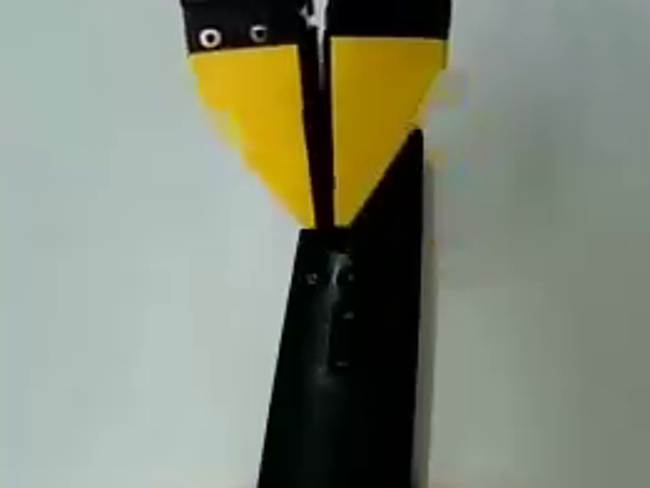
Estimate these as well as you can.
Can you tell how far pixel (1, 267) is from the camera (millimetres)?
184 mm
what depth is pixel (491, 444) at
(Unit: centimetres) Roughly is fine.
13 cm
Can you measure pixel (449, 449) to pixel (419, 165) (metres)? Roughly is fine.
0.09 m
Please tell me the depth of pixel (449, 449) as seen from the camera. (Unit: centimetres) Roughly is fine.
13 cm
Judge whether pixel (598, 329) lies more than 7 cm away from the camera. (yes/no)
yes
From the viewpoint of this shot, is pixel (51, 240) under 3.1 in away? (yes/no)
no
